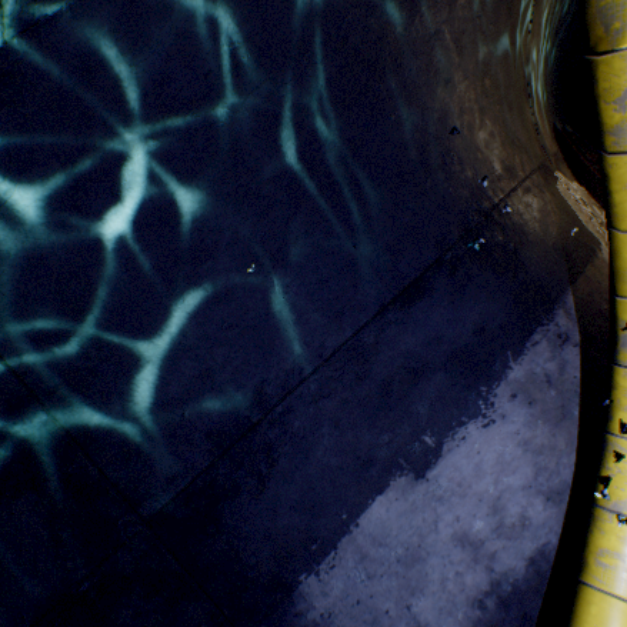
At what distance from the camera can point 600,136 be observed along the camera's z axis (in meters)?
2.42

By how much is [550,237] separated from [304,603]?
3.35 meters

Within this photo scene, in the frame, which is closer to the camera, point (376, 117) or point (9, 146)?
point (9, 146)

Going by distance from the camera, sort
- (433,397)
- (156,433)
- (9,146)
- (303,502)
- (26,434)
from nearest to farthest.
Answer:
(9,146) < (26,434) < (156,433) < (303,502) < (433,397)

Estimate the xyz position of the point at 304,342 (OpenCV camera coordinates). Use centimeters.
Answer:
(-5, 20, 312)

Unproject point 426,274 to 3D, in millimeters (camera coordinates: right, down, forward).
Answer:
(821, -274, 3280)

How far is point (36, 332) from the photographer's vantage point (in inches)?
94.1

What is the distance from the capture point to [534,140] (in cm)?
461

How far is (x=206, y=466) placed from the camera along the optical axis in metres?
2.93

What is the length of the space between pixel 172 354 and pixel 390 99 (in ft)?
7.00

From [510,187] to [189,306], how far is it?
274 cm

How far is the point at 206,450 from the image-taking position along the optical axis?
2938 millimetres

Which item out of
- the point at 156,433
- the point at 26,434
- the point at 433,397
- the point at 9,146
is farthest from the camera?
the point at 433,397

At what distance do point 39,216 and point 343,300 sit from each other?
1814 millimetres

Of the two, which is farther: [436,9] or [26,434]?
[436,9]

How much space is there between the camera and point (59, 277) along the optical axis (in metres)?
2.35

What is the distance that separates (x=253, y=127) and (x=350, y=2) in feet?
2.81

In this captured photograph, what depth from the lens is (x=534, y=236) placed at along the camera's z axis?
369 centimetres

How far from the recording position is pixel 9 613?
8.05 ft

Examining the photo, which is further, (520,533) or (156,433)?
(520,533)

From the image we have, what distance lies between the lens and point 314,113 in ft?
8.94

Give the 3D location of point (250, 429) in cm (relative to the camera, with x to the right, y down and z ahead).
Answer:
(-41, 77, 301)

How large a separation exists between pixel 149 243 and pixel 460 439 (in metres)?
2.42
